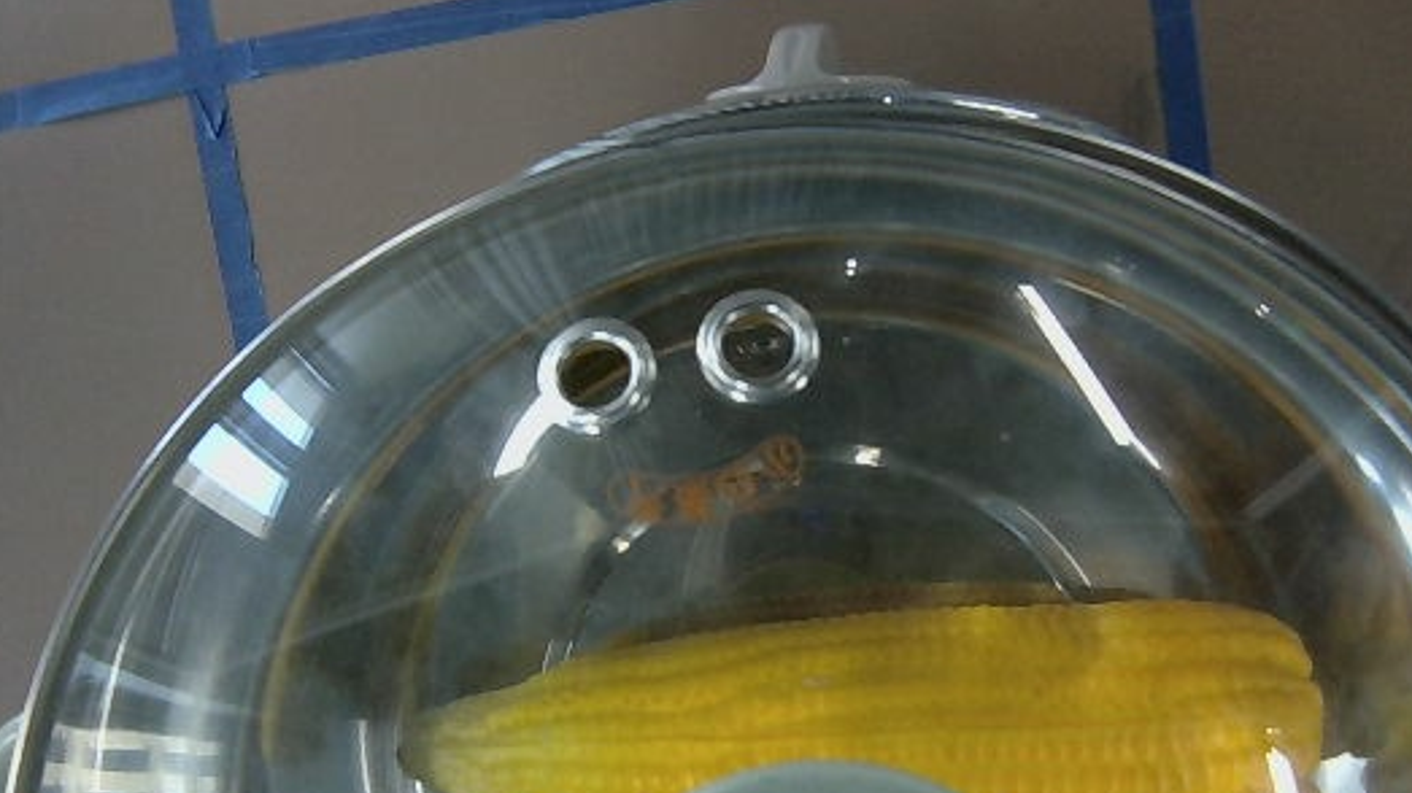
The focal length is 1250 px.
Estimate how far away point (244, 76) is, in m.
0.32
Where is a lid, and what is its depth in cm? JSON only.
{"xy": [881, 349], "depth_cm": 22.9}
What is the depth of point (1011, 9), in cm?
30.6
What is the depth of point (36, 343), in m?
0.33
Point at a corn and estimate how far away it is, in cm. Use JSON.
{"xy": [1113, 732], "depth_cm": 22.6}
